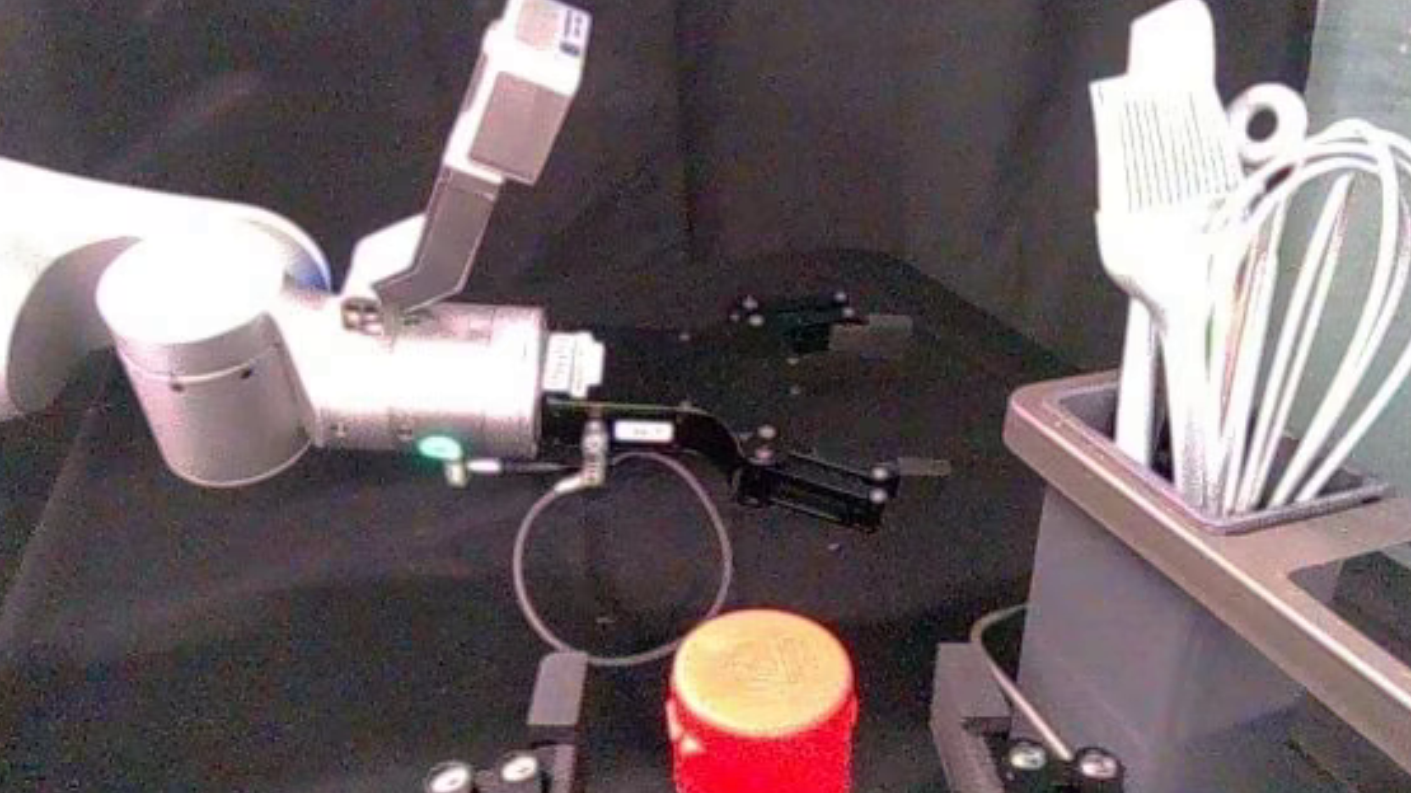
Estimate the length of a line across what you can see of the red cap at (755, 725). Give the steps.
Physical size ~ 2.9 cm
Edges: (669, 725), (852, 725)
Size in the image = 852 - 669 = 183 px
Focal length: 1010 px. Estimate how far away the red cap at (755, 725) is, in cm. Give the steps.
Distance from the camera = focal length * physical size / size in the image = 1010 * 2.9 / 183 = 16.0 cm
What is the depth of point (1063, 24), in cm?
79.6
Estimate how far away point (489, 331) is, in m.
0.36
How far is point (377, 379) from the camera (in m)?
0.35
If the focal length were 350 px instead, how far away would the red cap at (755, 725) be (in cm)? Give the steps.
Distance from the camera = focal length * physical size / size in the image = 350 * 2.9 / 183 = 5.5 cm
